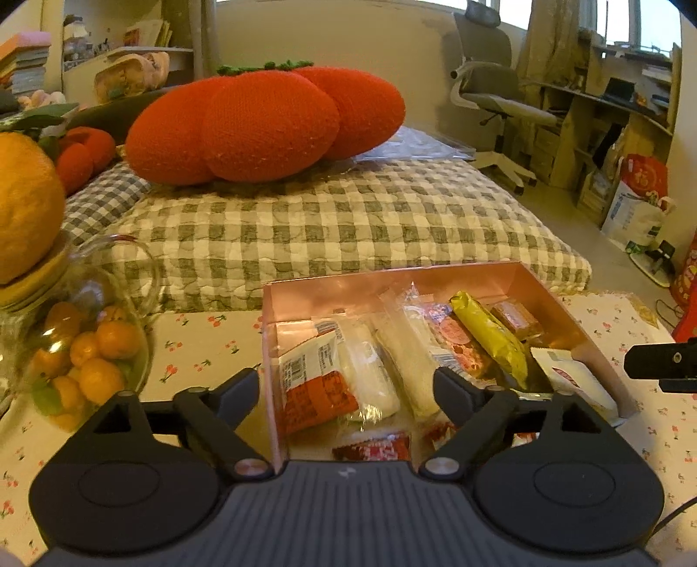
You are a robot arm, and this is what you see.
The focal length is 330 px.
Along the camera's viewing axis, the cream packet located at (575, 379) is 8 in out.
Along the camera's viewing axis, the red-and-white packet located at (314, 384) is 8 in out.
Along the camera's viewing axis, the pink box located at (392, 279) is 11 in out.
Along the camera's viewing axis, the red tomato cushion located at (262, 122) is 10 in out.
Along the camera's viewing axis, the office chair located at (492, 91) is 58 in out.
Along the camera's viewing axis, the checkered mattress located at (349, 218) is 12 in out.
